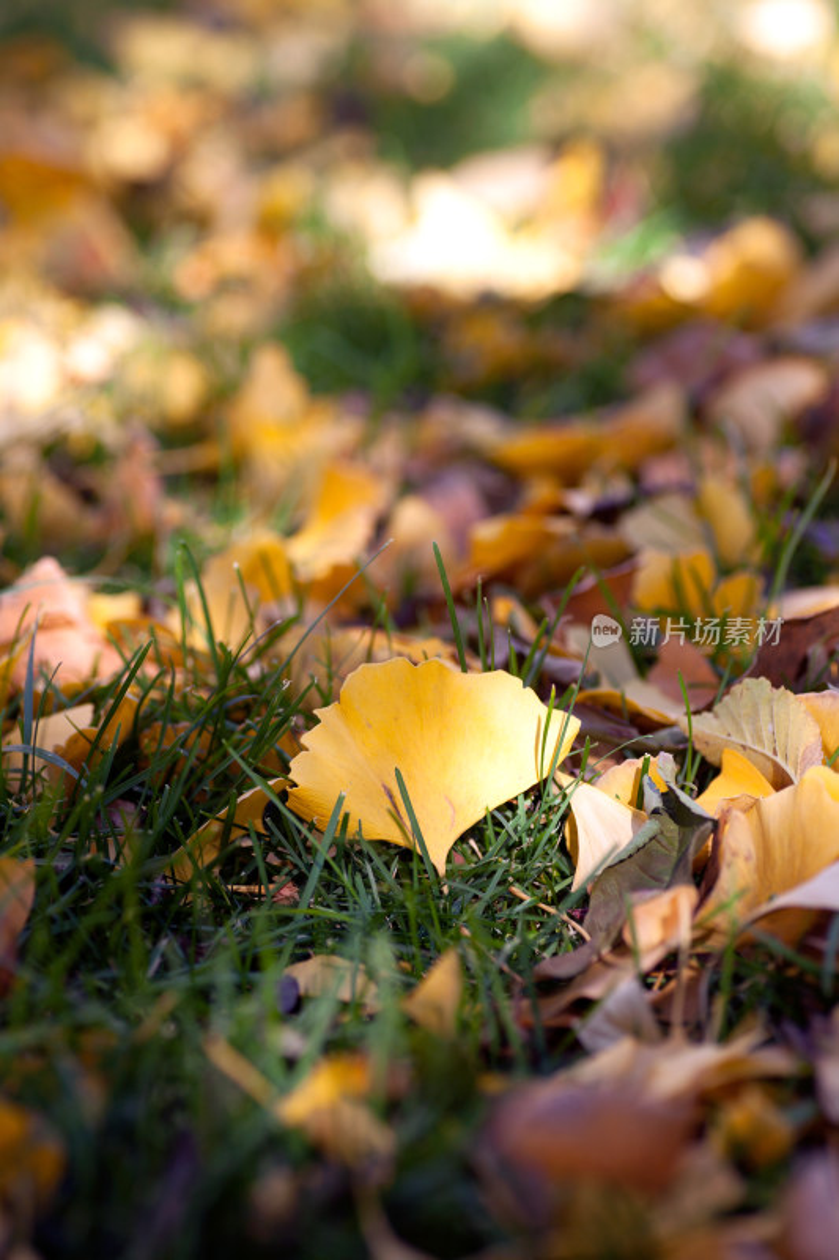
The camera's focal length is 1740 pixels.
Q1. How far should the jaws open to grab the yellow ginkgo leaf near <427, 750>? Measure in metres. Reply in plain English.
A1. Width-wise, the yellow ginkgo leaf near <427, 750> comes in at 0.069 m.

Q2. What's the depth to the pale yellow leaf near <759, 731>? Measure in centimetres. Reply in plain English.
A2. The pale yellow leaf near <759, 731> appears at a camera distance of 41.4 cm.

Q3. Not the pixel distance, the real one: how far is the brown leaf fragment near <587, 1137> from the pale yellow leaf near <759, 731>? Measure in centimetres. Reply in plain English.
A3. Measured in 3D, the distance from the brown leaf fragment near <587, 1137> to the pale yellow leaf near <759, 731> is 13.1 cm.

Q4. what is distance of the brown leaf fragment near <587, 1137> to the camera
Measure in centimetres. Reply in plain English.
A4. From where the picture was taken, the brown leaf fragment near <587, 1137> is about 31.4 cm away.

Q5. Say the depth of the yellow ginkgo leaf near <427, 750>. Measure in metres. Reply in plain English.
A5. The camera is separated from the yellow ginkgo leaf near <427, 750> by 0.410 m.

